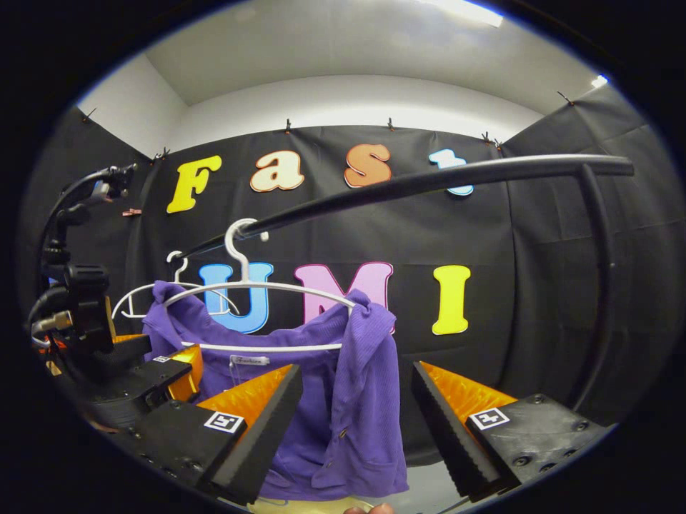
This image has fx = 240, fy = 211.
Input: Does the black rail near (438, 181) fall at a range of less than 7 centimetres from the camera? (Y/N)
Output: N
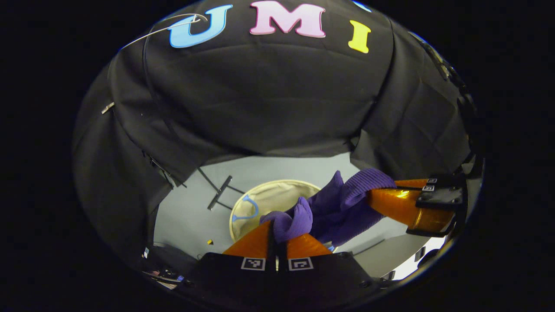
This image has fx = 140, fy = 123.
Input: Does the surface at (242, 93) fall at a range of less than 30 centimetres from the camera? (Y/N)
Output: N
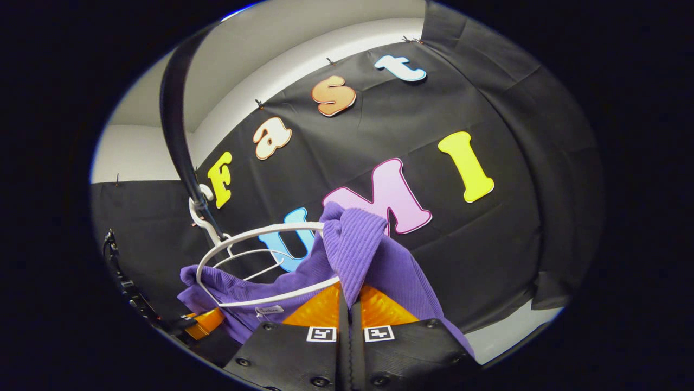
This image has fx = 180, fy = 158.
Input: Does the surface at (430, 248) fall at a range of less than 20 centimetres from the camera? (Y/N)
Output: N
